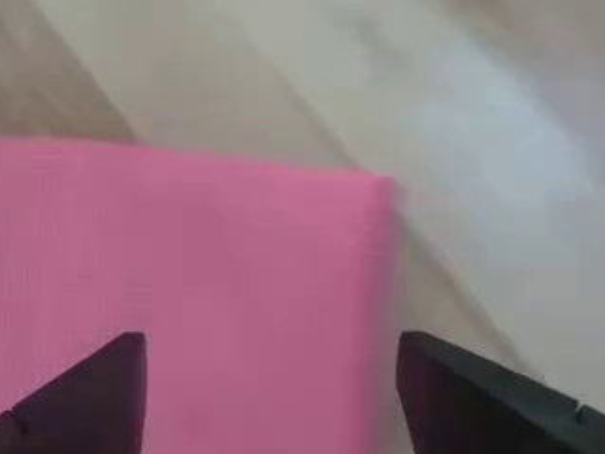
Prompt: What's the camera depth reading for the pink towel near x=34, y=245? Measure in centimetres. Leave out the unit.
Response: 17.0

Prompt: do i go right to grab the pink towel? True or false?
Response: false

